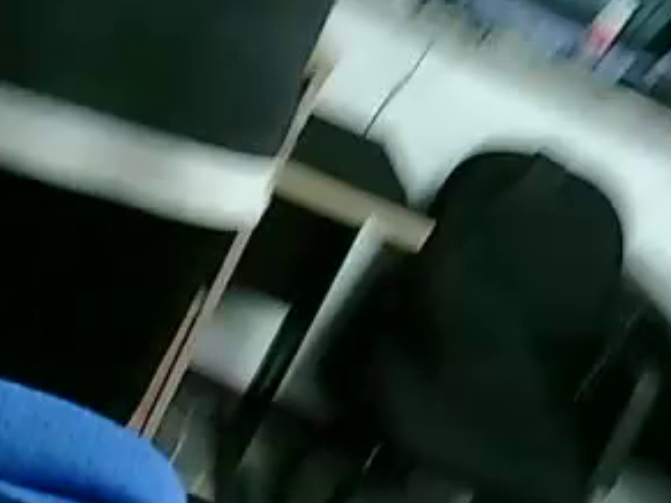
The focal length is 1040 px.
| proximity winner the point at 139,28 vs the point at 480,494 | The point at 139,28 |
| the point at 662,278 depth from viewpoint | 2.15 m |
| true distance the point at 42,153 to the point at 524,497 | 1.18 m |
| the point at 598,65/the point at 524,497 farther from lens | The point at 598,65 |
